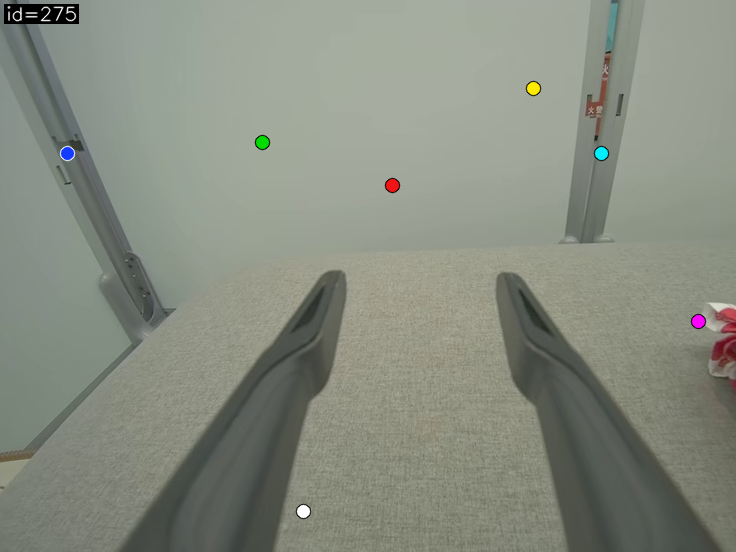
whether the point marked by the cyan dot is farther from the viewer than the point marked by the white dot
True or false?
True

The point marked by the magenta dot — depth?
271 millimetres

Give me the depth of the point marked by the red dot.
721 millimetres

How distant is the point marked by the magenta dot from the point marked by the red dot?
542 millimetres

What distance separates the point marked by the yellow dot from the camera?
593 millimetres

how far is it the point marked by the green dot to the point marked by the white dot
661 millimetres

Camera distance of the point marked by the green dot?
723 millimetres

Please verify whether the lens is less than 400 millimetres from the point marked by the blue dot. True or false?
False

